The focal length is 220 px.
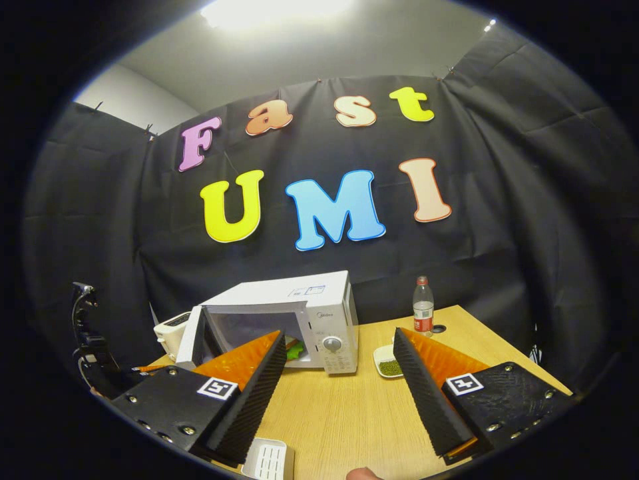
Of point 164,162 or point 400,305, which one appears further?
point 164,162

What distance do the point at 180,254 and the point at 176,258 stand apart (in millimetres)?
37

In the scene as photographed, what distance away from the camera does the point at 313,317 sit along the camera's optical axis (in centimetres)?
42.5

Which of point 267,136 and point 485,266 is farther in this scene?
point 267,136

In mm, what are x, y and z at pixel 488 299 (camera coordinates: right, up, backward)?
(706, -280, -663)

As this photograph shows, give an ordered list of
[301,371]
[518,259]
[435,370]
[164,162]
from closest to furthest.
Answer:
1. [435,370]
2. [301,371]
3. [518,259]
4. [164,162]

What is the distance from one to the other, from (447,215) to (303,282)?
24.70 inches

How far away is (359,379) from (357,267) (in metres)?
0.468

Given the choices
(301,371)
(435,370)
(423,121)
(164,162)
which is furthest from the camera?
(164,162)

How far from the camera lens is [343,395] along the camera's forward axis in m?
0.348

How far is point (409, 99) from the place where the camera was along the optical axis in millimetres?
798

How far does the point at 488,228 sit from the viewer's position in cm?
69.0

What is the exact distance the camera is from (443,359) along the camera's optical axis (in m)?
0.086

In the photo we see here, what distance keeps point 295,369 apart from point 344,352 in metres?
0.172

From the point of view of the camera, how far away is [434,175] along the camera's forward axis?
766mm

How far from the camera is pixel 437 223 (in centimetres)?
75.0

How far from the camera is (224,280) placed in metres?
0.850

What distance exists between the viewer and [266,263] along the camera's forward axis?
32.92 inches

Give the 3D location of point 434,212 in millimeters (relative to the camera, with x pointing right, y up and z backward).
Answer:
(455, 127, -756)

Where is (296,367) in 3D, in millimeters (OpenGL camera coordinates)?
(-70, -388, -483)

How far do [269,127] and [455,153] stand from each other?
2.856 feet

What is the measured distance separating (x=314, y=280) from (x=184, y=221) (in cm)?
72.6
